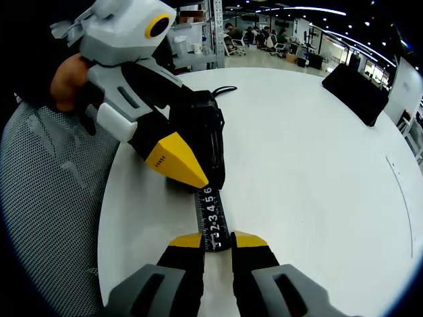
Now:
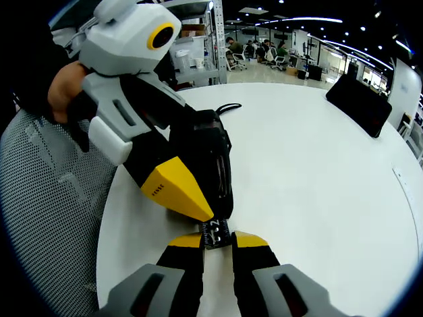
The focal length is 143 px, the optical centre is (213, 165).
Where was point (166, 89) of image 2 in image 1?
[164, 72]
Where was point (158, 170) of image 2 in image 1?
[161, 144]
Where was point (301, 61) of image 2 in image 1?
[302, 49]
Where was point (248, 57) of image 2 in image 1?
[247, 43]
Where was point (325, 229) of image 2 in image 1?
[317, 207]
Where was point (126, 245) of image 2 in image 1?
[127, 222]
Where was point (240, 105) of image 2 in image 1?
[236, 88]
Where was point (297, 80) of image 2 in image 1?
[296, 67]
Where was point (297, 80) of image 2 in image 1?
[297, 67]
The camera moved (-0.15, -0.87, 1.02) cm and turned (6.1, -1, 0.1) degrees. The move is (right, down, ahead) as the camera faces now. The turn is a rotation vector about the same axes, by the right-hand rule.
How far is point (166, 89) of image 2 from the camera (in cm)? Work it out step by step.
In image 1: (164, 72)
Lens distortion: too large to triangulate
Estimated depth ≈ 14.1 cm
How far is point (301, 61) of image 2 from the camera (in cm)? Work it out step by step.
In image 1: (302, 49)
Lens distortion: too large to triangulate
Estimated depth ≈ 279.2 cm
